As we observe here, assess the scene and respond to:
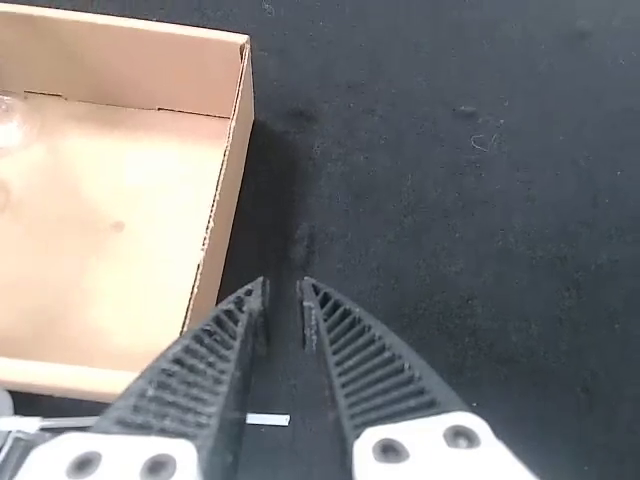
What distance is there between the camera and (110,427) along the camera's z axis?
81 millimetres

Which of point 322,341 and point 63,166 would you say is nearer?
point 322,341

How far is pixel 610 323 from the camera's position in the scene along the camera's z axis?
0.665 ft

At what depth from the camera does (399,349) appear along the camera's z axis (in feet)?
0.330

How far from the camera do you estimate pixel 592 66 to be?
0.271 meters

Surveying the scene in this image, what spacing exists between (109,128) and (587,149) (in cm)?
25.1

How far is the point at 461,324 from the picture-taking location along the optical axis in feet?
0.653

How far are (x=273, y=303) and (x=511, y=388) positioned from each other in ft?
0.346

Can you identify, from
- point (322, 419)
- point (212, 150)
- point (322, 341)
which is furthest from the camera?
point (212, 150)

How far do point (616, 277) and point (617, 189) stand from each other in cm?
5.1

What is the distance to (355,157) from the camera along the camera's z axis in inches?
9.27

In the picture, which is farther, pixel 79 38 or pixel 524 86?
pixel 524 86

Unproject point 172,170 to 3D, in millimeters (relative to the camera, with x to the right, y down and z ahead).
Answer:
(-70, -32, 223)

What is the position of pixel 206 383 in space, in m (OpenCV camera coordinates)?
(-0.022, 0.030, 0.093)

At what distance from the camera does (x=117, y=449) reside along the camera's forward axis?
0.247ft

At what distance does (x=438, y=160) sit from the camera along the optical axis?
23.7cm

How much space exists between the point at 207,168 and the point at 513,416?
0.175 metres

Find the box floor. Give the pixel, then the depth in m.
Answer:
(111, 210), 0.212 m
